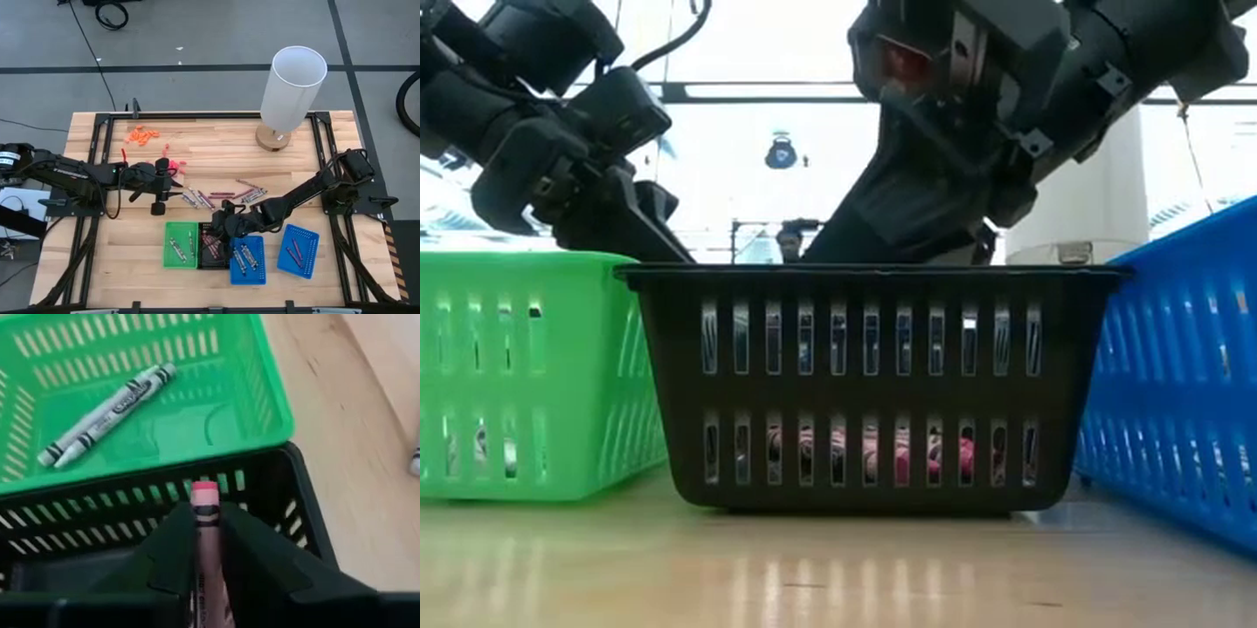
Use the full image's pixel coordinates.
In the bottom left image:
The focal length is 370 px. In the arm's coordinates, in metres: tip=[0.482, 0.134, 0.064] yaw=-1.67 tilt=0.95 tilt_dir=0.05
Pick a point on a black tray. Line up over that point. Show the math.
Black tray: at (98, 528)
Where the gripper would land: (230, 575)
Gap right in the image ≈ -0.056 m
Gap up in the image ≈ 0.019 m
Image right, in the arm's axes = (cos(yaw), sin(yaw)) = (cos(-1.67), sin(-1.67)) = (-0.099, -0.995)
Image up, in the arm's axes = (-sin(yaw), cos(yaw)) = (0.995, -0.099)
Move = gap right * image right + gap up * image up = -0.056 * (-0.099, -0.995) + 0.019 * (0.995, -0.099) = (0.024, 0.054) m
Goal = tip + move = (0.482, 0.134) + (0.024, 0.054) = (0.506, 0.188) m
Length of the move = sqrt(0.024^2 + 0.054^2) = 0.059 m
Already lined up (within 0.02 m)? 0.059 >= 0.02, so no
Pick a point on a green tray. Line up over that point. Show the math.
Green tray: at (18, 381)
Where the gripper would land: (230, 575)
Gap right in the image ≈ -0.117 m
Gap up in the image ≈ 0.114 m
Image right, in the arm's axes = (cos(yaw), sin(yaw)) = (cos(-1.67), sin(-1.67)) = (-0.099, -0.995)
Image up, in the arm's axes = (-sin(yaw), cos(yaw)) = (0.995, -0.099)
Move = gap right * image right + gap up * image up = -0.117 * (-0.099, -0.995) + 0.114 * (0.995, -0.099) = (0.125, 0.105) m
Goal = tip + move = (0.482, 0.134) + (0.125, 0.105) = (0.607, 0.239) m
Length of the move = sqrt(0.125^2 + 0.105^2) = 0.163 m
Already lined up (within 0.02 m)? 0.163 >= 0.02, so no
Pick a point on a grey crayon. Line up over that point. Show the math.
Grey crayon: at (106, 420)
Where the gripper would land: (230, 575)
Gap right in the image ≈ -0.064 m
Gap up in the image ≈ 0.089 m
Image right, in the arm's axes = (cos(yaw), sin(yaw)) = (cos(-1.67), sin(-1.67)) = (-0.099, -0.995)
Image up, in the arm's axes = (-sin(yaw), cos(yaw)) = (0.995, -0.099)
Move = gap right * image right + gap up * image up = -0.064 * (-0.099, -0.995) + 0.089 * (0.995, -0.099) = (0.095, 0.055) m
Goal = tip + move = (0.482, 0.134) + (0.095, 0.055) = (0.577, 0.189) m
Length of the move = sqrt(0.095^2 + 0.055^2) = 0.110 m
Already lined up (within 0.02 m)? 0.110 >= 0.02, so no
